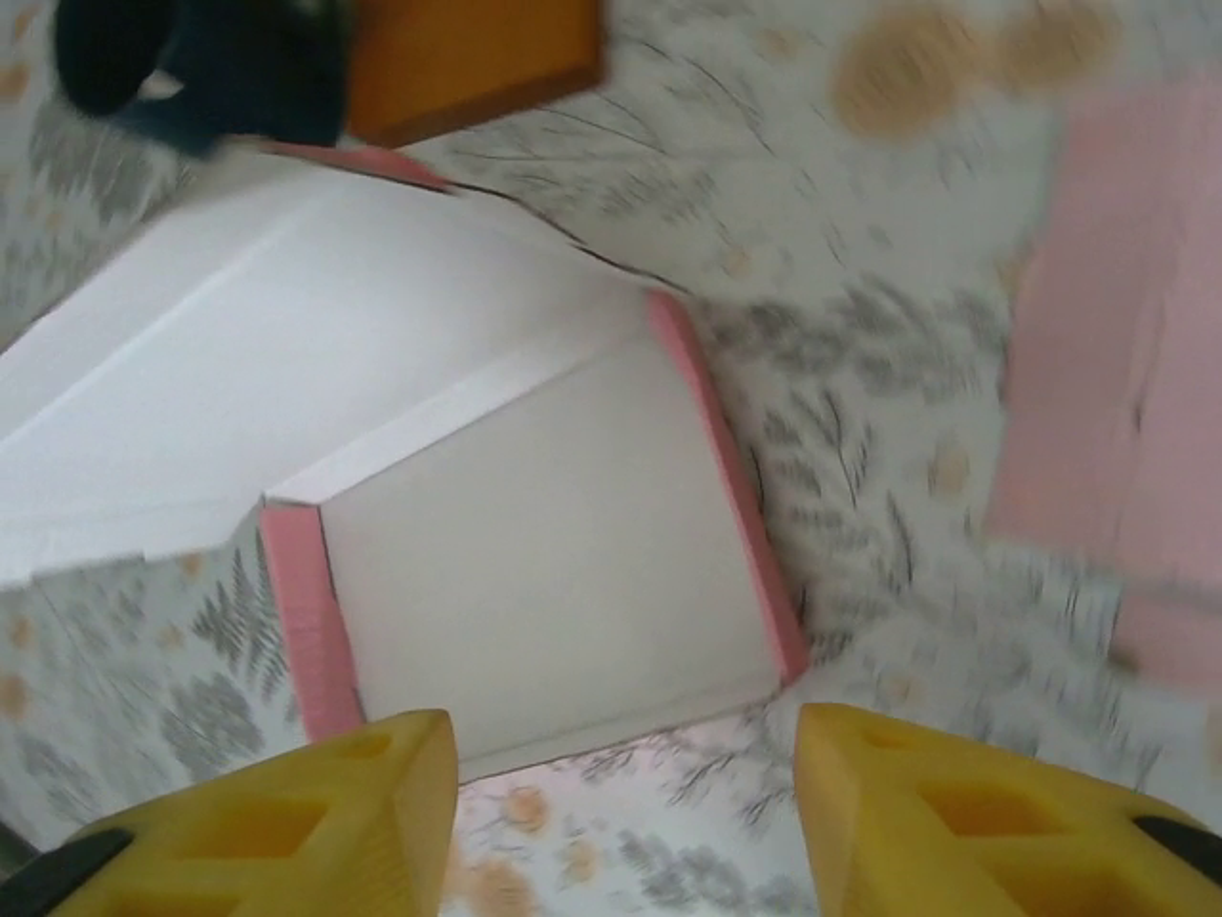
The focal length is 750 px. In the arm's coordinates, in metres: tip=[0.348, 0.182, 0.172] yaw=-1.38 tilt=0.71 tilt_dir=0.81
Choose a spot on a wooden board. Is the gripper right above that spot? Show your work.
Wooden board: pixel (440, 65)
Spot straight below the gripper: (847, 623)
Error right in the image ~ -0.146 m
Error up in the image ~ 0.222 m
Image right, in the arm's axes = (cos(yaw), sin(yaw)) = (cos(-1.38), sin(-1.38)) = (0.190, -0.982)
Image up, in the arm's axes = (-sin(yaw), cos(yaw)) = (0.982, 0.190)
Move = error right * image right + error up * image up = -0.146 * (0.190, -0.982) + 0.222 * (0.982, 0.190) = (0.190, 0.186) m
Target = tip + move = (0.348, 0.182) + (0.190, 0.186) = (0.538, 0.368) m
Distance to move = sqrt(0.190**2 + 0.186**2) = 0.266 m
Lined up (within 0.02 m)? 0.266 >= 0.02, so no
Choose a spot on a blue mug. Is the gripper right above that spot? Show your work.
Blue mug: pixel (256, 67)
Spot straight below the gripper: (847, 623)
Error right in the image ~ -0.212 m
Error up in the image ~ 0.222 m
Image right, in the arm's axes = (cos(yaw), sin(yaw)) = (cos(-1.38), sin(-1.38)) = (0.190, -0.982)
Image up, in the arm's axes = (-sin(yaw), cos(yaw)) = (0.982, 0.190)
Move = error right * image right + error up * image up = -0.212 * (0.190, -0.982) + 0.222 * (0.982, 0.190) = (0.178, 0.250) m
Target = tip + move = (0.348, 0.182) + (0.178, 0.250) = (0.526, 0.432) m
Distance to move = sqrt(0.178**2 + 0.250**2) = 0.307 m
Lined up (within 0.02 m)? 0.307 >= 0.02, so no
